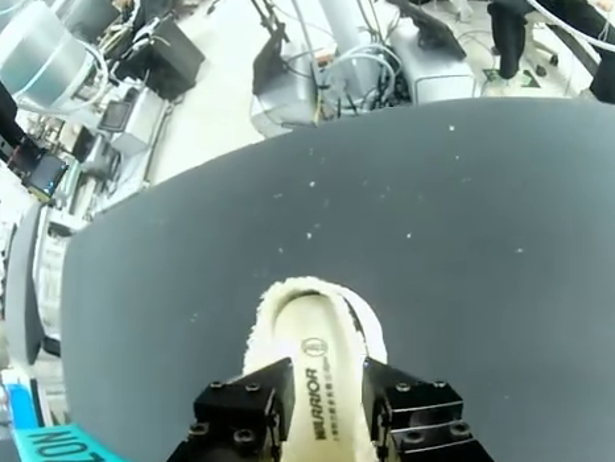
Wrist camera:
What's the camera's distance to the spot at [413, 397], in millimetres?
69 millimetres.

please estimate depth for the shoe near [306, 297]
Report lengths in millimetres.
158 millimetres.

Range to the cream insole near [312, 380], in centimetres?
14.9 centimetres.

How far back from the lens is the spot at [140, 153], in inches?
63.5 inches.

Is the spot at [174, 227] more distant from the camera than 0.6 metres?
Nope.

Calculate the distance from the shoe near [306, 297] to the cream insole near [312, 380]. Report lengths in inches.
2.0 inches.

